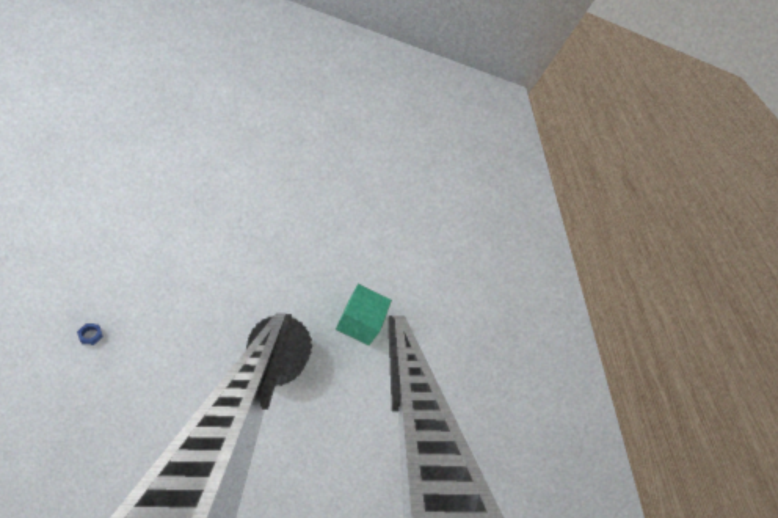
how far is the nut @ (88, 328) away from the gripper tips
It measures 23.9cm.
How far in front of the end effector tip, along its axis, is the cube @ (364, 314)?
That'd be 15.1cm.
which way to nudge the arm for point (168, 261), left or right
Left, that's it.
